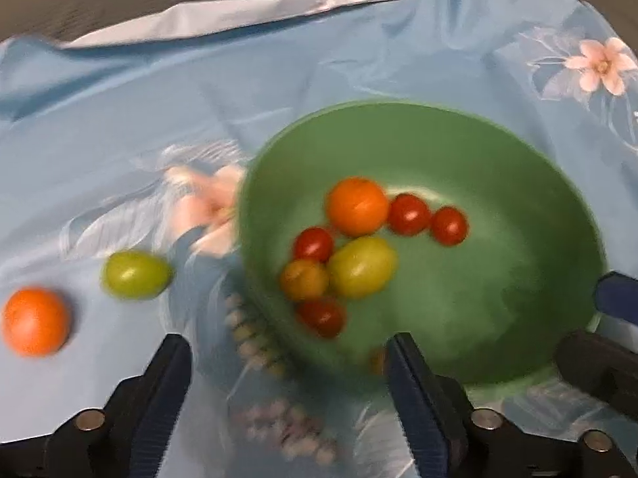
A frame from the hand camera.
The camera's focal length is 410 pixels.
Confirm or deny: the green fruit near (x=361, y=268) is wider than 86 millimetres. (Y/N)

N

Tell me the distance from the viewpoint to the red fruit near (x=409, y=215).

approx. 26.9 centimetres

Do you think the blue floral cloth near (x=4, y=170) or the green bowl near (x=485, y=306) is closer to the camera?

the green bowl

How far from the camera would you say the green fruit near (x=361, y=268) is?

approx. 23.3 centimetres

